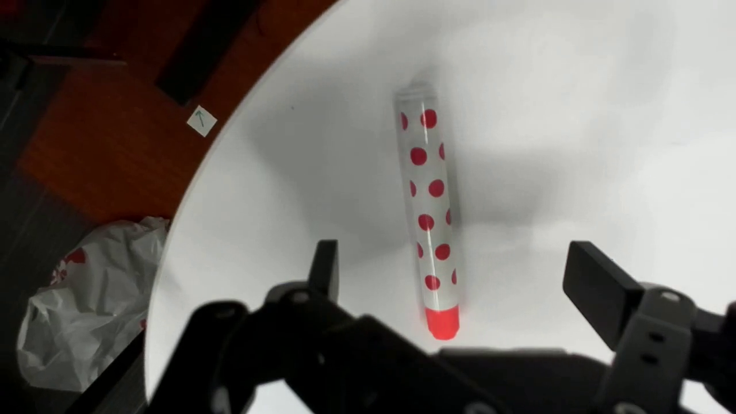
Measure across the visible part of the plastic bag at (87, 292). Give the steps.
Actual size ≈ 23.1 cm
Edges: (58, 264), (134, 337)
Size in the image = √((134 - 58)² + (337 - 264)²) = 105 px
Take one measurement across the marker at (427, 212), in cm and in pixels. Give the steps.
Actual size ≈ 2.1 cm
Edges: (408, 215), (450, 210)
Size in the image = √((450 - 408)² + (215 - 210)²) = 42 px
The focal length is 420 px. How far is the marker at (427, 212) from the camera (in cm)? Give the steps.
Distance from the camera = focal length × actual size / size in the image = 420 × 2.1 / 42 = 21.0 cm
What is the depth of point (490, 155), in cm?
19.9
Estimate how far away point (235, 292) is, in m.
0.223
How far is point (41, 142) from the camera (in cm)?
99.9
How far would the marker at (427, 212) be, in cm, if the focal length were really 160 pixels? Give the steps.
Distance from the camera = focal length × actual size / size in the image = 160 × 2.1 / 42 = 8.0 cm
